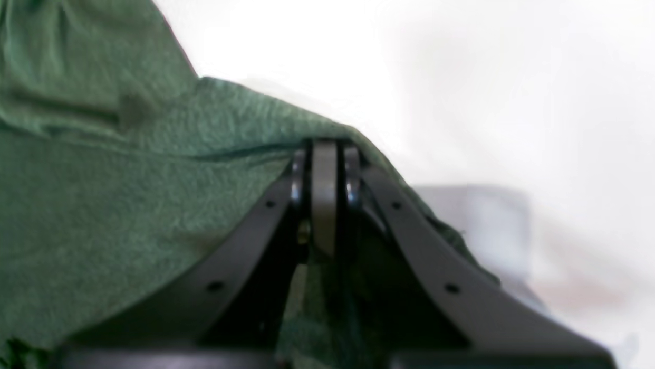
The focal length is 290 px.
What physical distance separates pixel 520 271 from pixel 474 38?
9.3 centimetres

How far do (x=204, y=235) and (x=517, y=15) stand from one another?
0.159m

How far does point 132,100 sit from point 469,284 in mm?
159

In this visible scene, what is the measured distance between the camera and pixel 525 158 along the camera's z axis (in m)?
0.109

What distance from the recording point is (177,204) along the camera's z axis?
13.9 cm

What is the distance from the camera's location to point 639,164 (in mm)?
98

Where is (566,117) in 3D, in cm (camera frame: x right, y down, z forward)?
(8.8, -2.5, 10.4)

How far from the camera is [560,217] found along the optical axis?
0.107m

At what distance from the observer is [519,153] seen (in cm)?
11.0

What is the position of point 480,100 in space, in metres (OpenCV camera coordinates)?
(0.060, -0.033, 0.112)

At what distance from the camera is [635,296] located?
10.3cm

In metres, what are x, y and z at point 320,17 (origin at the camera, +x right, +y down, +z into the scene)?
(-0.003, -0.072, 0.124)

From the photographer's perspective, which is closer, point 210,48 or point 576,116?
point 576,116

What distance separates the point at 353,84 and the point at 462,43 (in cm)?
4.5

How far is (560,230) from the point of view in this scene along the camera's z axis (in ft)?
0.354

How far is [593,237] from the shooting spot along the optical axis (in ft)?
0.344

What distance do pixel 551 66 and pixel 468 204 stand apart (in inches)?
2.32

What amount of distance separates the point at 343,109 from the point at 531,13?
0.079m

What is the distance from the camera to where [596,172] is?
10.2cm
